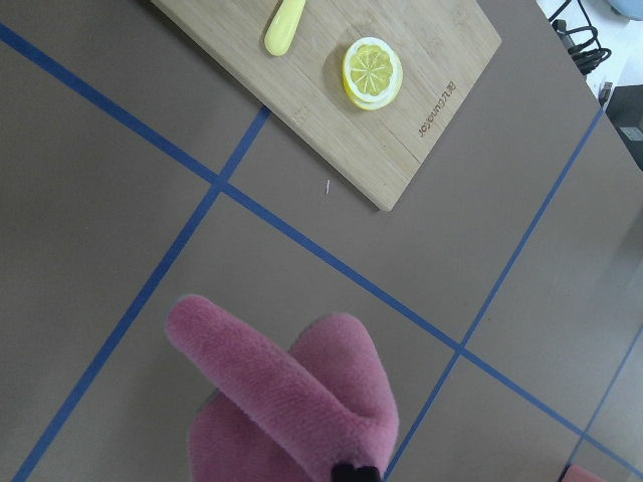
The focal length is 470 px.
Prompt: What's the depth of the spot at pixel x=237, y=356 in this frame? No need to be exact.
Response: Relative to the camera, the spot at pixel x=237, y=356 sits at a depth of 182mm.

Prompt: As seen in the photo, which lies farther from the camera: the spot at pixel x=506, y=68 or the spot at pixel x=164, y=252?
Response: As for the spot at pixel x=506, y=68 and the spot at pixel x=164, y=252, the farther away is the spot at pixel x=506, y=68.

Prompt: Of the spot at pixel x=276, y=37 and the spot at pixel x=334, y=403, which has the smaller depth?
Response: Of the spot at pixel x=276, y=37 and the spot at pixel x=334, y=403, the one in front from the camera's view is the spot at pixel x=334, y=403.

Prompt: ok so the spot at pixel x=208, y=52 and the spot at pixel x=279, y=251, which one is further away from the camera in this shot
Response: Looking at the spot at pixel x=208, y=52 and the spot at pixel x=279, y=251, the one further back is the spot at pixel x=279, y=251.

